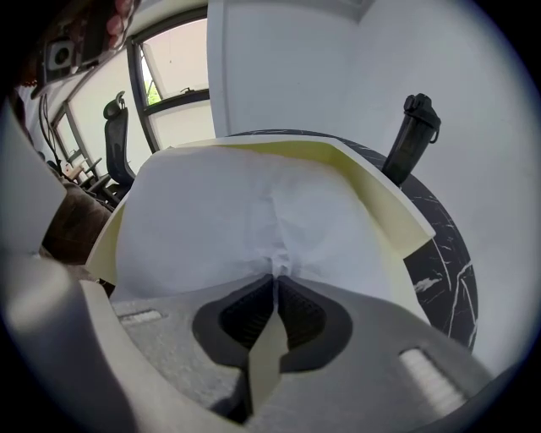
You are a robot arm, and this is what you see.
What depth does the camera see the point at (x=177, y=121) at, in cm? Digits only.
104.0

Along the viewing direction, how far away is the point at (x=300, y=297), in cm? Digits only.
7.1

Could you work out the distance between the point at (x=335, y=106) and the point at (x=177, y=121), in cm? Digits only.
159.7

How much farther into the scene does the point at (x=279, y=95) lie than the point at (x=251, y=328), in cm? Digits only.
70.9

What's the 3D distance the point at (x=310, y=102) to the point at (x=300, y=297), in cm? Digits only.
124.3

How far from the camera would you say the point at (x=335, y=106) is, in cm? Digits only.
80.8

